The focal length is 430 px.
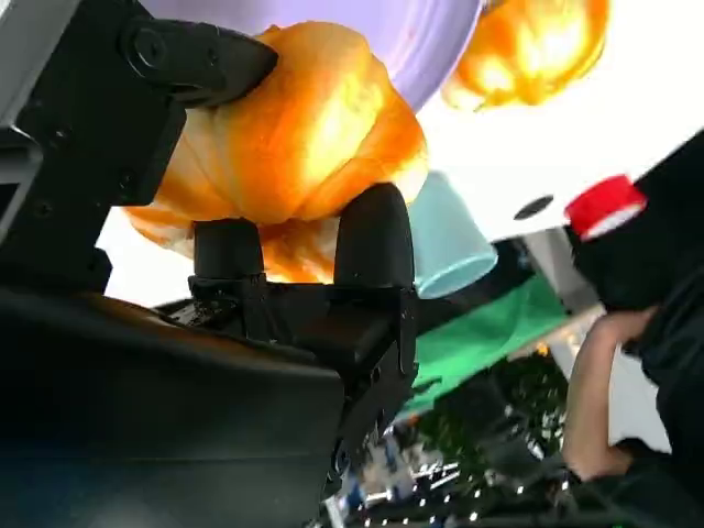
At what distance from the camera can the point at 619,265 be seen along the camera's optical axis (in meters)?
0.737

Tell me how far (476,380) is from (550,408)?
1.834 m

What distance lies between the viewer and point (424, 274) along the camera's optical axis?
356 millimetres

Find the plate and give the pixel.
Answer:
[365, 30]

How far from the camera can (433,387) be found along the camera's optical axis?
1192 mm

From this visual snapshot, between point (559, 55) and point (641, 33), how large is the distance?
14.4 cm

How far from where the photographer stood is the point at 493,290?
0.996m

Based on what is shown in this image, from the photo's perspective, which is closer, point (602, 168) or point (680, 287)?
point (602, 168)

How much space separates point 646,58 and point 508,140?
0.405 feet

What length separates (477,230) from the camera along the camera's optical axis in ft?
1.218

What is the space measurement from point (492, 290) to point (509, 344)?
0.457 ft

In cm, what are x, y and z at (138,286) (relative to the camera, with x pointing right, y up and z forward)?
(-19.2, -1.7, 38.5)

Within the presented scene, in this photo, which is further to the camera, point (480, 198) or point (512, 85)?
point (480, 198)

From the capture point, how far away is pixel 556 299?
105.2cm

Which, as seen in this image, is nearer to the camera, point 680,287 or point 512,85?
point 512,85

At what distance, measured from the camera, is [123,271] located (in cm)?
35.5

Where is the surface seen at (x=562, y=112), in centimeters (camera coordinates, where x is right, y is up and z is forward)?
(19.0, 14.1, 38.6)

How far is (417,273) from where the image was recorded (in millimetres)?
359
